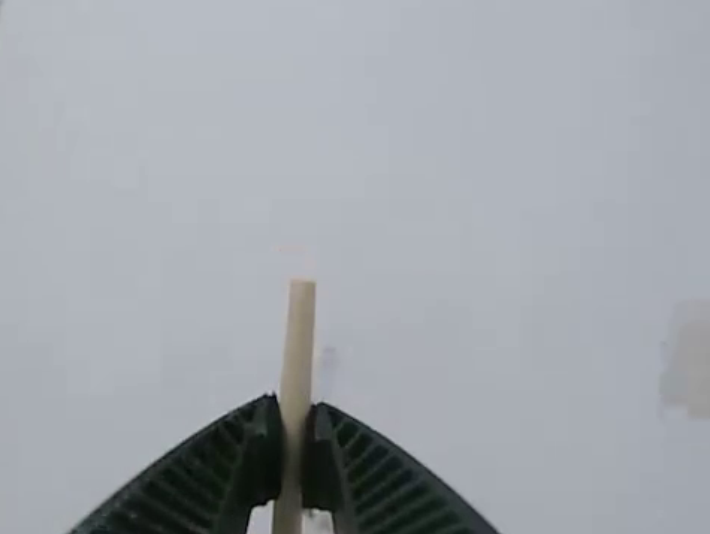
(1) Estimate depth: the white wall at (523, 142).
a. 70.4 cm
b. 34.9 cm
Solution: b. 34.9 cm
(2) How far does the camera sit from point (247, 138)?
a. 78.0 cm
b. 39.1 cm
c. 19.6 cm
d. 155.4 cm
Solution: b. 39.1 cm
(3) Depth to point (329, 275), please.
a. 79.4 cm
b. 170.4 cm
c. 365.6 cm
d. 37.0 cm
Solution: d. 37.0 cm
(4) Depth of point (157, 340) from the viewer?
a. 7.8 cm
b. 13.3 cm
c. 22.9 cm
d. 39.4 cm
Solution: d. 39.4 cm
